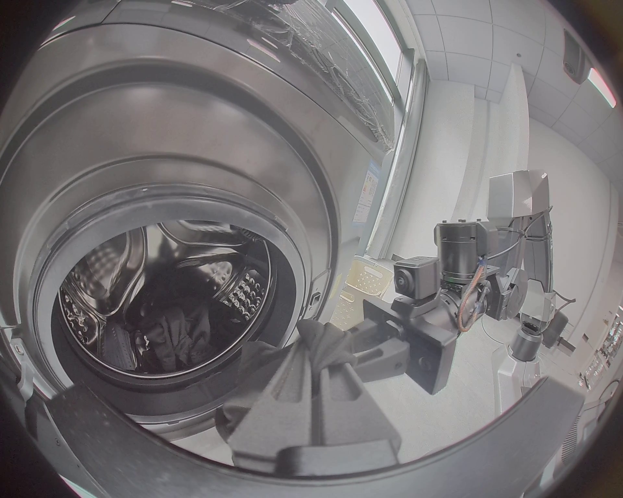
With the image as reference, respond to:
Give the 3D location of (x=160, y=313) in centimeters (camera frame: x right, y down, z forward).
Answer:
(-27.8, 11.8, 23.6)

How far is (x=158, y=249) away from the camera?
0.284 meters

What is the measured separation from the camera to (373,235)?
194.8 cm

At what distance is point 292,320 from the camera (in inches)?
9.97

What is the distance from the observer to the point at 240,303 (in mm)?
462

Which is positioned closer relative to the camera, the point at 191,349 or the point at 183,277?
the point at 191,349

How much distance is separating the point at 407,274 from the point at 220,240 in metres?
0.433

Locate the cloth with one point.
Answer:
[321,344]

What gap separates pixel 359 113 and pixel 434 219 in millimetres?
2298

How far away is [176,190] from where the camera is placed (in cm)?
8.2

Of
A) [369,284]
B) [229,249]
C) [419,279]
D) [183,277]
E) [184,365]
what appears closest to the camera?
[419,279]

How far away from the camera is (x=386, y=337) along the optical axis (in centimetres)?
13.5

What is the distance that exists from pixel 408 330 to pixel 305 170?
0.165m

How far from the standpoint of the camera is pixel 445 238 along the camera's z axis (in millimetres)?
142

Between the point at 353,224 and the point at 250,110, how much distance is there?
220 mm

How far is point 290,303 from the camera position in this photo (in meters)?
0.250

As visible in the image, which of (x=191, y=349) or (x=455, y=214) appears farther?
(x=455, y=214)

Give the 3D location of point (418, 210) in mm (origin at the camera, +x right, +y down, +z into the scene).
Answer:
(1397, -502, 1945)
